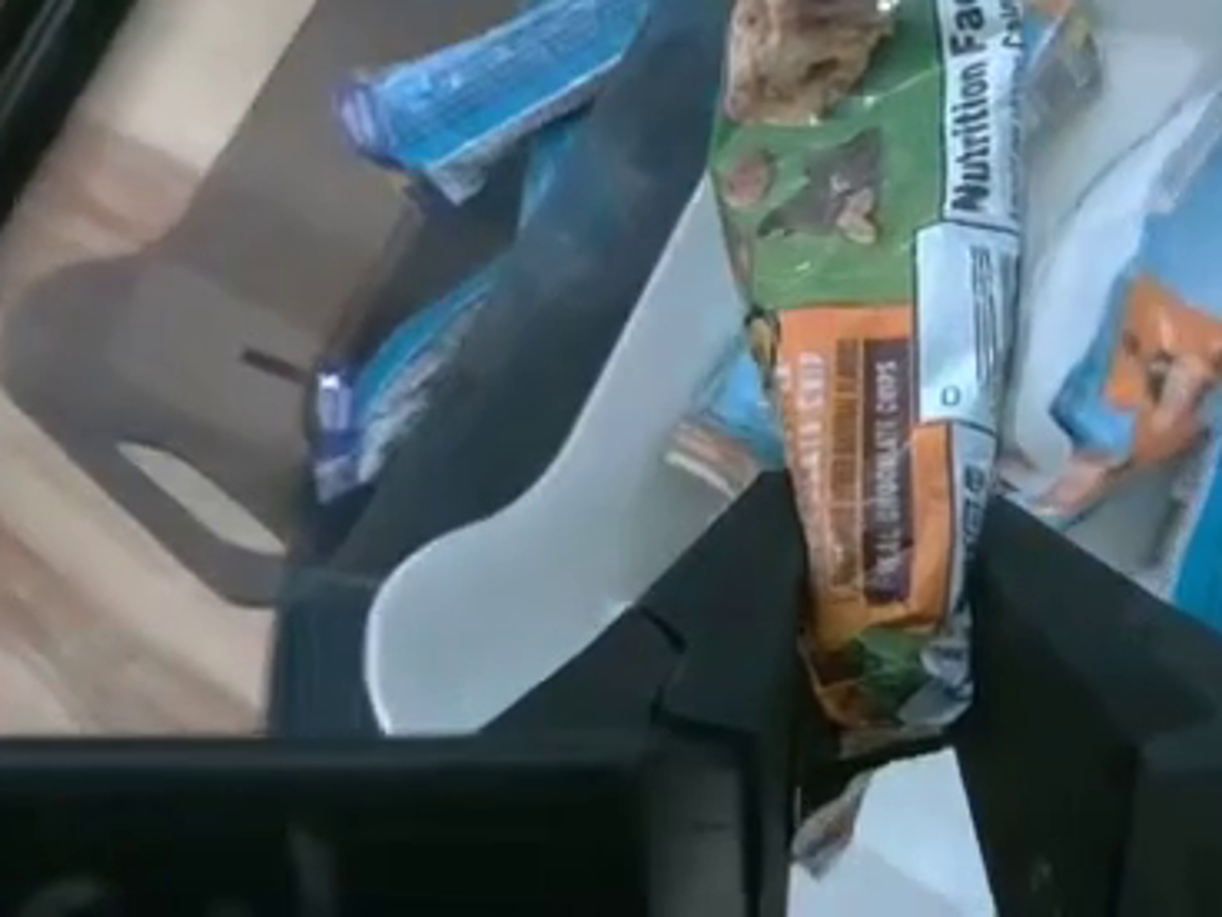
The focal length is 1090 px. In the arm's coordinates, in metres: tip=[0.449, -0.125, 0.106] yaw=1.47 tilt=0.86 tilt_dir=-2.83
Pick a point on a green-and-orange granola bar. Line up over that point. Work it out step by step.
Green-and-orange granola bar: at (878, 121)
Spot straight below the gripper: (866, 512)
Offset right in the image ≈ 0.013 m
Offset up in the image ≈ 0.024 m
Image right, in the arm's axes = (cos(yaw), sin(yaw)) = (cos(1.47), sin(1.47)) = (0.101, 0.995)
Image up, in the arm's axes = (-sin(yaw), cos(yaw)) = (-0.995, 0.101)
Move = offset right × image right + offset up × image up = 0.013 × (0.101, 0.995) + 0.024 × (-0.995, 0.101) = (-0.023, 0.015) m
Goal = tip + move = (0.449, -0.125) + (-0.023, 0.015) = (0.426, -0.110) m
Length of the move = √((-0.023)² + 0.015²) = 0.027 m
Already lined up (within 0.02 m)? 0.027 ≥ 0.02, so no
